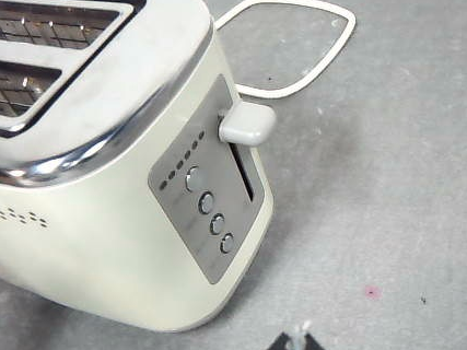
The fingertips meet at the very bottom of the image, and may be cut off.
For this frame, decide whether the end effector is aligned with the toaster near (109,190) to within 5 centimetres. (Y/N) N
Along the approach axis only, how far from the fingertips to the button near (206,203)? Approx. 16.6 centimetres.
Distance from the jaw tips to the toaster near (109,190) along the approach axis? 11.2 centimetres forward.
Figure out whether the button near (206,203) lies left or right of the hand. Should be left.
